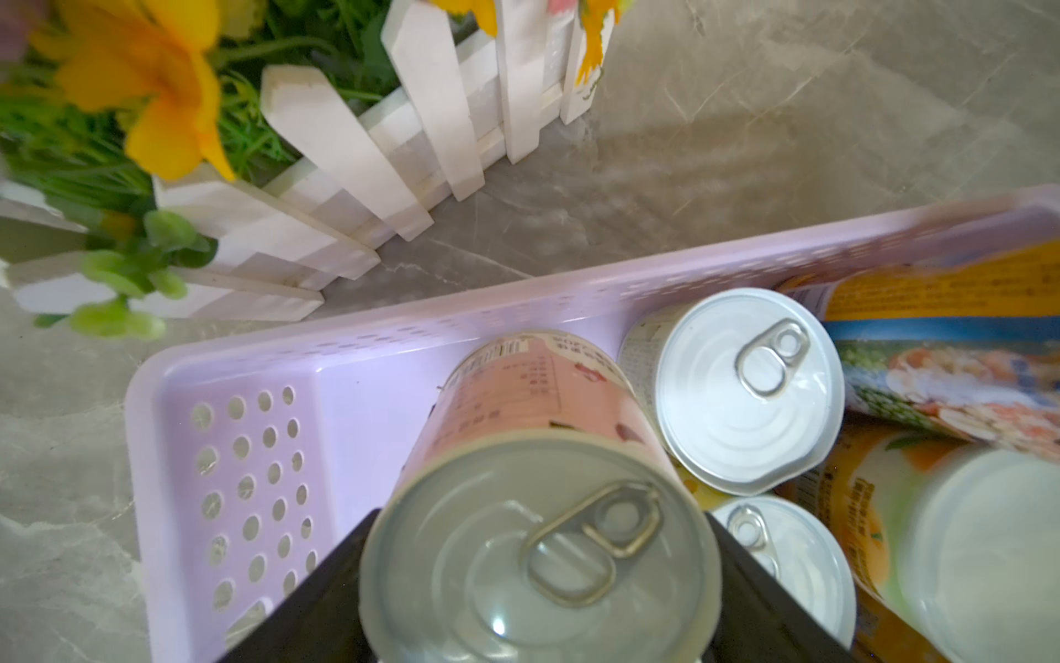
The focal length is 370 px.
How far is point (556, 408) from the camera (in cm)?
7.7
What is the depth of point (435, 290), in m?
0.21
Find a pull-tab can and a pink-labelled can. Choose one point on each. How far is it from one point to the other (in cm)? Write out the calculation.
Pull-tab can: pixel (745, 389), depth ≈ 14.9 cm
Pink-labelled can: pixel (534, 550), depth ≈ 7.6 cm
Offset in the image plane ≈ 8.7 cm
Depth offset = 14.9 - 7.6 = 7.3 cm
Total distance = √(offset in the image plane² + depth offset²) = √(8.7² + 7.3²) = 11.4 cm
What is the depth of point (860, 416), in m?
0.17
